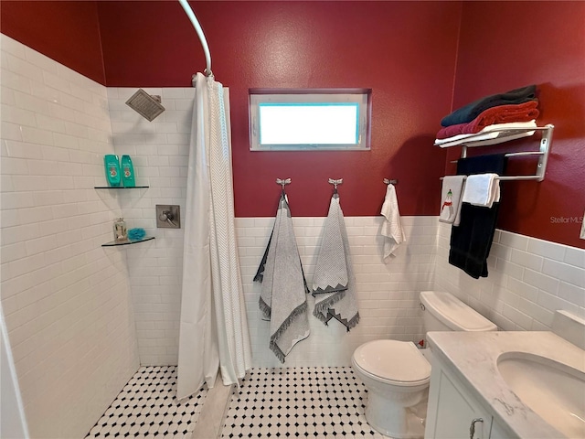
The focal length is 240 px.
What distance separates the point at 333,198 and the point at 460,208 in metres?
0.73

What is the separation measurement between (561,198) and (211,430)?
6.75 feet

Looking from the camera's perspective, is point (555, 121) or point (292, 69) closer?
point (555, 121)

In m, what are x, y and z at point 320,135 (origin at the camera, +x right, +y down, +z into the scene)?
(0.20, -0.60, 1.75)

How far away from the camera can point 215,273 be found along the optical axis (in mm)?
1548

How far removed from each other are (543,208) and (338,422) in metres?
1.58

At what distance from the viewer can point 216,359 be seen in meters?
1.70

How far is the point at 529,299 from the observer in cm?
113

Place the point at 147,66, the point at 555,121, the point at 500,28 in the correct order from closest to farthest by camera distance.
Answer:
the point at 555,121 → the point at 500,28 → the point at 147,66

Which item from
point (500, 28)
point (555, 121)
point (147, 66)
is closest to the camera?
point (555, 121)

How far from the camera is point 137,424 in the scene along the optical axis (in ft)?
4.77

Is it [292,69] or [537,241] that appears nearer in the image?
[537,241]

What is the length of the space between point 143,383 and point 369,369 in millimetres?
1599

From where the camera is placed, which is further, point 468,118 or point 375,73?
point 375,73

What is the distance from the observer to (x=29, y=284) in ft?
3.56

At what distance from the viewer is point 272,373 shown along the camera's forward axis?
186 centimetres

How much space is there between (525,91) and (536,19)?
0.35 metres

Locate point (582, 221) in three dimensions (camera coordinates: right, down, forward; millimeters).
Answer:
(1123, 9, 937)

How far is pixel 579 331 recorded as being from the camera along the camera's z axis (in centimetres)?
93

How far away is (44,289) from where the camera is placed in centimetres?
115

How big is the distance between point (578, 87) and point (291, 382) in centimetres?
221

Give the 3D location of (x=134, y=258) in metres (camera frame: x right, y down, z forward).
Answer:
(-1.13, 0.28, 1.73)

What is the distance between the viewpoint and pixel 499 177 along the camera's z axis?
1096 millimetres
